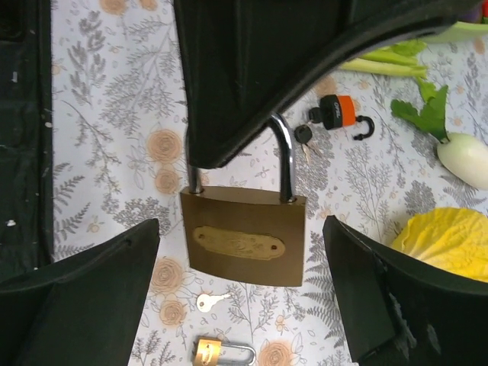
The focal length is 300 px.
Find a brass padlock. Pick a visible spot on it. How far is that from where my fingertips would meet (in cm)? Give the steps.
Where the fingertips would meet: at (241, 224), depth ≈ 14.9 cm
Brass padlock: at (244, 240), depth ≈ 14.7 cm
Forward = object depth - fingertip depth = 14.7 - 14.9 = -0.2 cm
Right of the fingertips ≈ 0.1 cm
Down from the fingertips ≈ 0.7 cm
Straight-line distance = sqrt(forward^2 + right^2 + down^2) = sqrt((-0.2)^2 + 0.1^2 + 0.7^2) = 0.7 cm
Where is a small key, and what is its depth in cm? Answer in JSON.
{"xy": [212, 301], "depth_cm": 34.7}
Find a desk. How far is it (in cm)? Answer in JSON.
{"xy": [99, 115], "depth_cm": 32.5}
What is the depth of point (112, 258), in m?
0.097
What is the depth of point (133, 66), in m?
0.341
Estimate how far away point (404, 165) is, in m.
0.454
